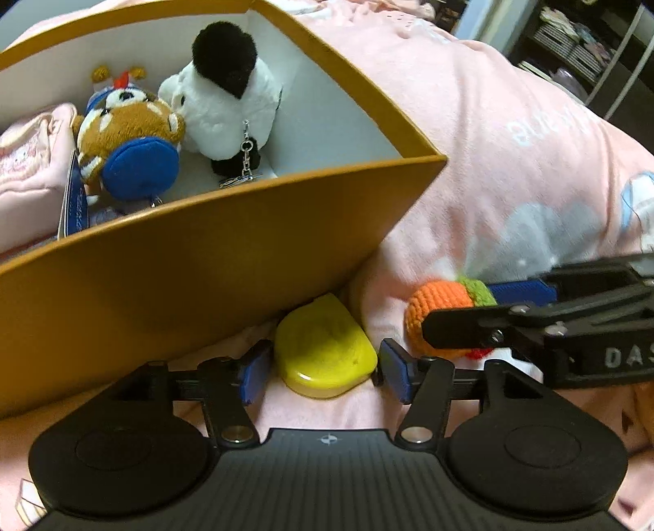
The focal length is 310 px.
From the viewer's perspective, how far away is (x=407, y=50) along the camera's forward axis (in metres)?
0.184

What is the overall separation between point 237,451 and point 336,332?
0.109 m

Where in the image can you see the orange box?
(196, 262)

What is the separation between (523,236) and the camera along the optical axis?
0.414 feet

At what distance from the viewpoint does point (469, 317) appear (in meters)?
0.118

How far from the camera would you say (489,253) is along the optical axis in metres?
0.133

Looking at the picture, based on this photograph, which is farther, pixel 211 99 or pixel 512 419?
pixel 211 99

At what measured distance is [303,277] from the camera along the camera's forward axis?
0.132 meters

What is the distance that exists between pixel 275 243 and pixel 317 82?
4.33 inches

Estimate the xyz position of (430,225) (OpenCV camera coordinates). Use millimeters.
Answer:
(49, -24, 141)

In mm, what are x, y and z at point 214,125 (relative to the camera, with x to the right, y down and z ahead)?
(-67, -87, 155)

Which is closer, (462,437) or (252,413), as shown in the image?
(462,437)

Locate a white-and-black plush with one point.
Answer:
[229,102]

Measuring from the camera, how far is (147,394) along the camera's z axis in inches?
2.94

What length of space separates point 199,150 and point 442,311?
172 millimetres

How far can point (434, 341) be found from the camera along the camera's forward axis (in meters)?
0.133

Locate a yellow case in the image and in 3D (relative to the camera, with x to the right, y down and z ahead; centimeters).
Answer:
(325, 355), at (-0.2, 4.1, 15.1)

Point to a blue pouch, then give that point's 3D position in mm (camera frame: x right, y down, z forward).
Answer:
[135,147], at (-103, -67, 129)

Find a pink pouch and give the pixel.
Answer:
(29, 163)

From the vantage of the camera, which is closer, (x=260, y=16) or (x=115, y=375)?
(x=115, y=375)

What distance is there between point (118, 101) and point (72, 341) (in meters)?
0.142

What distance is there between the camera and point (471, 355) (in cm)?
14.7
